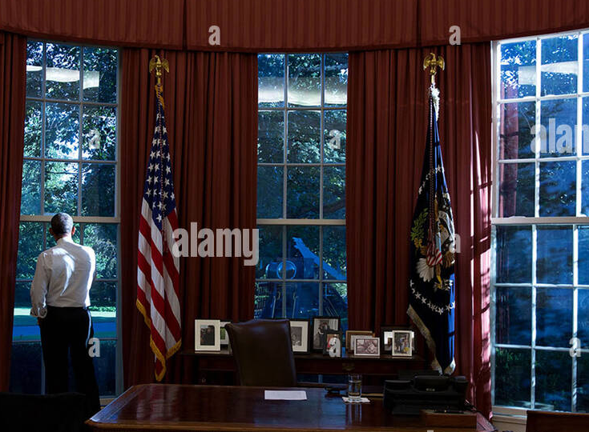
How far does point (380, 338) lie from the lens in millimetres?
6187

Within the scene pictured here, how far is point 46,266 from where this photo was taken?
569 cm

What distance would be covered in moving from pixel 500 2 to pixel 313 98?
5.15 feet

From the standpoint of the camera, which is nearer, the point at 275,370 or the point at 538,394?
the point at 275,370

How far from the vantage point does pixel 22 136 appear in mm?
6276

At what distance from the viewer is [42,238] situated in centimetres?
642

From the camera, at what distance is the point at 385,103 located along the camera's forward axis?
6728mm

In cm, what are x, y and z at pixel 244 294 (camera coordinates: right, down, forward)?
(-40, 63, 663)

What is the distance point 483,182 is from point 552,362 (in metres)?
1.44

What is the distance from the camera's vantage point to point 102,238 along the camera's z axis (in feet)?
21.7

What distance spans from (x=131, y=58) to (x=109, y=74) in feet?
0.79

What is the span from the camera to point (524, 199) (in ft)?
21.8

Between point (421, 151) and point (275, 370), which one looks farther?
point (421, 151)

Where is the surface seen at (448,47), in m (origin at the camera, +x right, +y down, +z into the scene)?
(1.17, -1.28, 6.69)

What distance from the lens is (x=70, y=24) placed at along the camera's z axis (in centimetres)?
643

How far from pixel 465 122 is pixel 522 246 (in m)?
1.05

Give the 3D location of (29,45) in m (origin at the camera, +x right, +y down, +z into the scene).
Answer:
(-2.06, -1.33, 6.48)

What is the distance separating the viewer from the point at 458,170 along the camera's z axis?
6.56 metres

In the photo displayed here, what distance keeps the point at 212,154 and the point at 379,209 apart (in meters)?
1.38

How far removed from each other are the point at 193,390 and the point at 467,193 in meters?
3.00
